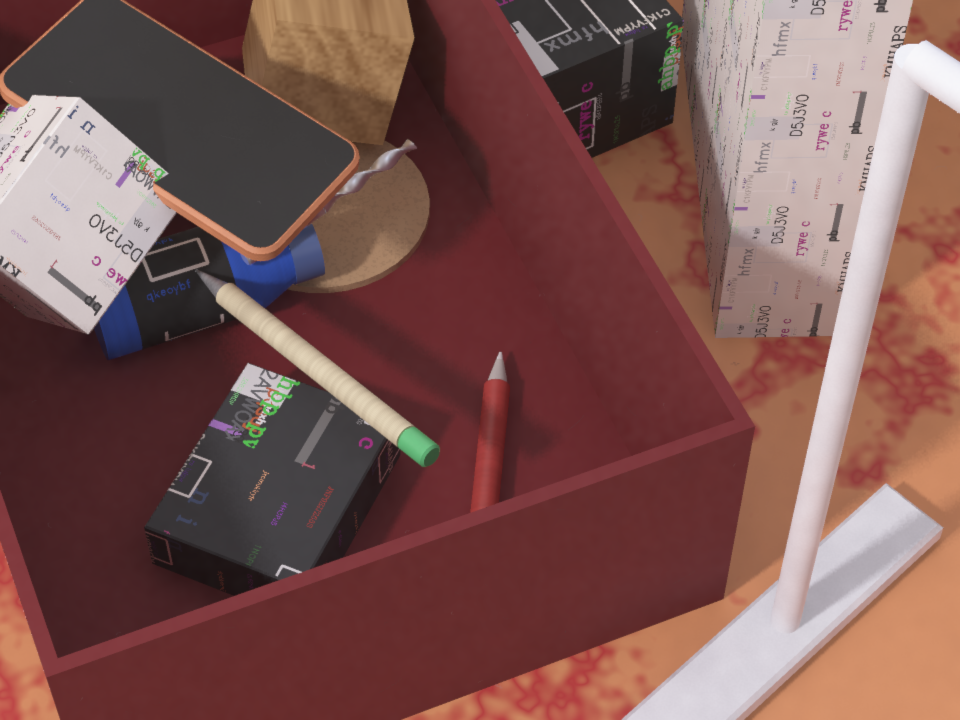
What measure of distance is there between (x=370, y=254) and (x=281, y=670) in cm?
25.3

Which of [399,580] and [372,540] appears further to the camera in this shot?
[372,540]

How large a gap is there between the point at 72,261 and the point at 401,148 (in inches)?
6.32

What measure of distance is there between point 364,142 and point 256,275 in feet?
0.33

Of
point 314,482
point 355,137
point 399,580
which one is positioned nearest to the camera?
point 399,580

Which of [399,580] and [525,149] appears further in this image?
[525,149]

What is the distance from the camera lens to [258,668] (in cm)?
74.4

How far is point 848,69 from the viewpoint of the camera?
798 mm

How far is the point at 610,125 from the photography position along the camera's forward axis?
0.98 meters

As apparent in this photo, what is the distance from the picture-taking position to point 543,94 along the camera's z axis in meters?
0.85

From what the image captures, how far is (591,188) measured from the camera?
2.712ft

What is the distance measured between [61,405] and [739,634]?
0.30 m

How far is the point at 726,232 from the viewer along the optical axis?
886mm

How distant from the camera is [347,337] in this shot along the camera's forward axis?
36.46 inches

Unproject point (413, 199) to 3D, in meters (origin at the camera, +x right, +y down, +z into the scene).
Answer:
(-0.030, -0.073, 0.969)

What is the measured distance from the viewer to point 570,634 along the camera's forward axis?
0.82m

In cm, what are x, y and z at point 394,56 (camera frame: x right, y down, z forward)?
(-3.8, -13.4, 93.7)
